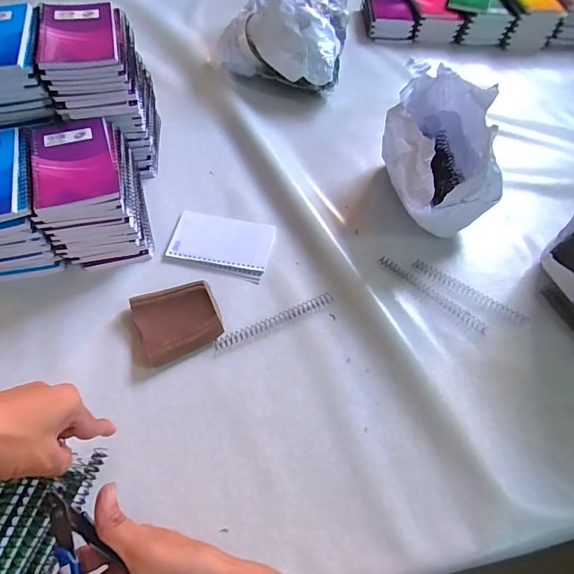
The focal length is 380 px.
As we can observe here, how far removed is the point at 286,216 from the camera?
0.537 metres

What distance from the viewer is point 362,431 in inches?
15.52

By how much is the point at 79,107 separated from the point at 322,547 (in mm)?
537

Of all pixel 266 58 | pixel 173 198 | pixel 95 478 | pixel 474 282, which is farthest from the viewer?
pixel 266 58

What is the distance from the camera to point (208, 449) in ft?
1.240

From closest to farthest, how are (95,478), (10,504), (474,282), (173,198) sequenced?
(10,504) < (95,478) < (474,282) < (173,198)

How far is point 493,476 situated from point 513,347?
0.157m

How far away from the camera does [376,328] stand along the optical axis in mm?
450

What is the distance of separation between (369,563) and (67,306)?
0.416 m

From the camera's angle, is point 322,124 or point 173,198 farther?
point 322,124

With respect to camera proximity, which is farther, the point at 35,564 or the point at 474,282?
the point at 474,282

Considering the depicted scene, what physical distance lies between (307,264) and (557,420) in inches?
13.09

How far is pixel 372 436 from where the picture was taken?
392 mm

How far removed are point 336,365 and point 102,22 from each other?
0.503 m

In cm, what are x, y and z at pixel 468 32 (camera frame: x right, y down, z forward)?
(38.5, -53.9, 80.5)

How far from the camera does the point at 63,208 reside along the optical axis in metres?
0.390

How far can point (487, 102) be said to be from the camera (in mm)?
458

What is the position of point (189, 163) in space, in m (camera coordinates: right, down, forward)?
(-0.152, -0.191, 0.589)

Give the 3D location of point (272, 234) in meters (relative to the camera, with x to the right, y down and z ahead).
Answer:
(-0.020, -0.072, 0.519)

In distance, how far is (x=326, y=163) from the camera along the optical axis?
60.2 cm

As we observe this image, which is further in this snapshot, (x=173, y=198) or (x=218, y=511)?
(x=173, y=198)

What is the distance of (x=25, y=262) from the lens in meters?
0.448

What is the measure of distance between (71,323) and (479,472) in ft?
1.535
